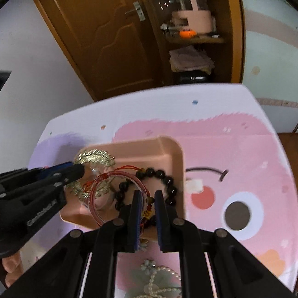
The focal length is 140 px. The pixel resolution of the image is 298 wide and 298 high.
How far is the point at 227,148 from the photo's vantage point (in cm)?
20.7

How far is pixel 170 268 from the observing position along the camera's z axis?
0.422 ft

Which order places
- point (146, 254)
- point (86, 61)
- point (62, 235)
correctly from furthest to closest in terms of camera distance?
point (86, 61) > point (62, 235) > point (146, 254)

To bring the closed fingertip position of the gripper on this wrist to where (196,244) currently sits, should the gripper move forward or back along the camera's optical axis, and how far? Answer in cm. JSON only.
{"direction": "back", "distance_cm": 7.1}

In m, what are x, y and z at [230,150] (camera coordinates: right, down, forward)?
(0.133, 0.001, 0.203)

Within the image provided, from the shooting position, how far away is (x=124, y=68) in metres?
1.20

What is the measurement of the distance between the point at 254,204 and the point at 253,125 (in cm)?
15.4

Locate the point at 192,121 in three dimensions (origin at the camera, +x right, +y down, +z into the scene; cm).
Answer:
(8.3, -5.2, 25.5)

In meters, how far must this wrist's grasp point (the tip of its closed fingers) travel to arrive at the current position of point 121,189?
0.09

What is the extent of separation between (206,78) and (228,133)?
0.80 metres

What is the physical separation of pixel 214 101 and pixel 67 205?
1.128 ft

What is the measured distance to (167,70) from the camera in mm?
1170

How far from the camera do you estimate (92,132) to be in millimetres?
315

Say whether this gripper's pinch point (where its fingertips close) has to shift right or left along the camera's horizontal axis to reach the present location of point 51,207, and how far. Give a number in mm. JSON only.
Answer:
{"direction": "left", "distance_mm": 65}

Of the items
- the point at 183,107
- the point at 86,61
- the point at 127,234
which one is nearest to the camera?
the point at 127,234

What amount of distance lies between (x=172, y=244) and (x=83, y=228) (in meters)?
0.19

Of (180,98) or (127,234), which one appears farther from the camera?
(180,98)

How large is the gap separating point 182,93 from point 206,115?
0.296 feet

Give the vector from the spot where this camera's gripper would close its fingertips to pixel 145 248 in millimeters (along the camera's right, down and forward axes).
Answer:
(-4, 87, 25)

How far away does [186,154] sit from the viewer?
0.722 feet

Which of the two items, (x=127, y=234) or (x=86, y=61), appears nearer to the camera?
(x=127, y=234)

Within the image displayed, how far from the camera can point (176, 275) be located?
0.395 ft

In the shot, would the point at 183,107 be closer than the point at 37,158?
Yes

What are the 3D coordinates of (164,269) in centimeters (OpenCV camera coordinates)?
(2.1, 15.3, 12.9)

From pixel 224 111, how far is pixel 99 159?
25.0 cm

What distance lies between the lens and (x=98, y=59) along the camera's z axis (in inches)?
43.18

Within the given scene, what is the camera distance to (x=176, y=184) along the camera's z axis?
0.18 meters
